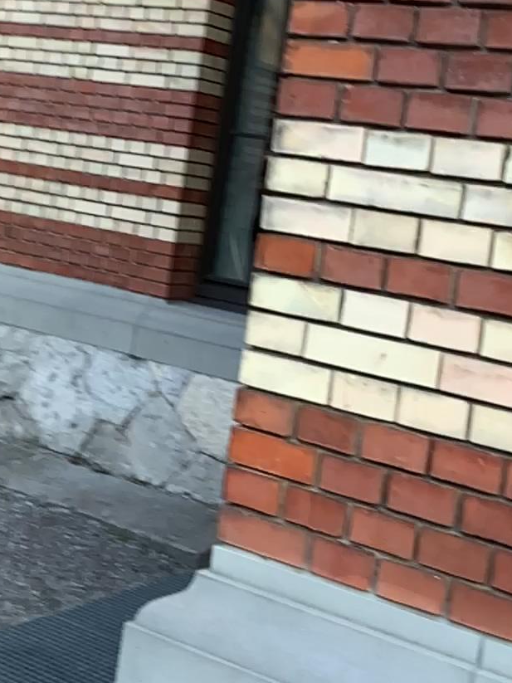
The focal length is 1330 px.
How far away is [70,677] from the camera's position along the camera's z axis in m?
4.40

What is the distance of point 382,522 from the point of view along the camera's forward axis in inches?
88.3

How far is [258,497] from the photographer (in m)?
2.38

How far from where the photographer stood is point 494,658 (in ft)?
7.00

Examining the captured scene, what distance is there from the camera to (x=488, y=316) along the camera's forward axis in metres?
2.13

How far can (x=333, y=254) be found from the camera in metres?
2.27

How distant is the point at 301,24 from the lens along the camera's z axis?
2258 mm

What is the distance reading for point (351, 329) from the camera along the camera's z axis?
2254 mm
